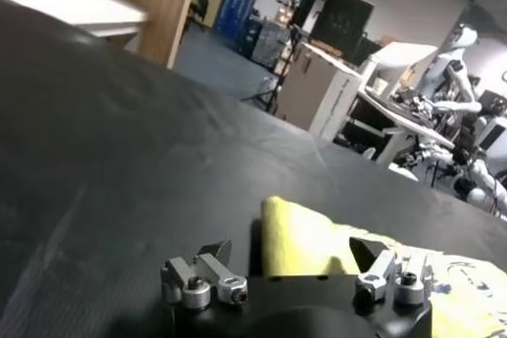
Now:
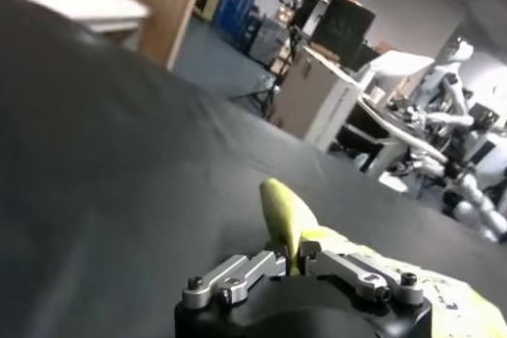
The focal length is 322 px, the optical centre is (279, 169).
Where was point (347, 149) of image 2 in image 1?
[355, 145]
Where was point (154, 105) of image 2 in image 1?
[148, 97]
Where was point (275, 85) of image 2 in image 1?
[278, 85]
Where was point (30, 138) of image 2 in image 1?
[23, 126]
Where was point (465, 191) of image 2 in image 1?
[476, 176]
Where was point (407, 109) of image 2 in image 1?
[413, 99]
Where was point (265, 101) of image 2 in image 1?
[269, 101]
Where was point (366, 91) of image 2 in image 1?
[369, 83]
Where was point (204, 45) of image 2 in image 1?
[206, 51]
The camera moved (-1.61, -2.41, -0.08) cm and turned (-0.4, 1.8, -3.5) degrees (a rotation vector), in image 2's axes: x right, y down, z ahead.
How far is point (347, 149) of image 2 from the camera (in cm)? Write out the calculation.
Same point in image 1: (355, 145)
Lens distortion: small
With the camera's turn undone = (355, 145) rotated by (0.4, -1.8, 3.5) degrees = (346, 147)
Parallax in y = 147 − 149 = -2 px, too small to triangulate
Depth ≈ 397.8 cm
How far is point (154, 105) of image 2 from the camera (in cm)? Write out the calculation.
Same point in image 1: (148, 97)
Lens distortion: small
With the camera's turn undone = (148, 97) rotated by (0.4, -1.8, 3.5) degrees = (141, 85)
Parallax in y = 85 − 105 = -20 px
Pixels from centre = 85 − 169 = -84 px
Depth = (focal length × move down − pixels from centre × move ahead) / parallax = (322 × (-2.41) − (-84) × (-0.08)) / (-20) = (-776.02 − 6.72) / (-20) = -782.74 / (-20) = 39.1 cm
